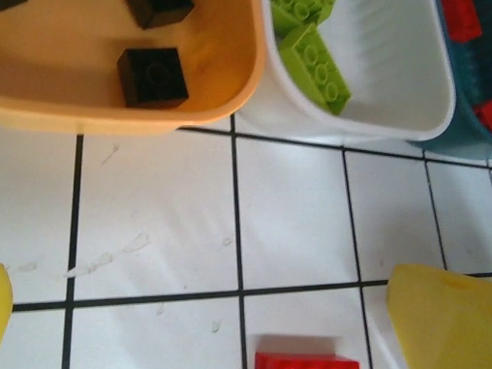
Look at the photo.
### With 12 o'clock as straight ahead, which is closer to the direction of the black studded plastic bricks at (153, 78) for a viewer in front of the camera looking back at it: 3 o'clock or 9 o'clock?
3 o'clock

### Which way should the gripper drift, left or right, to steer clear of the orange rounded plastic tray at (58, 34)?
right

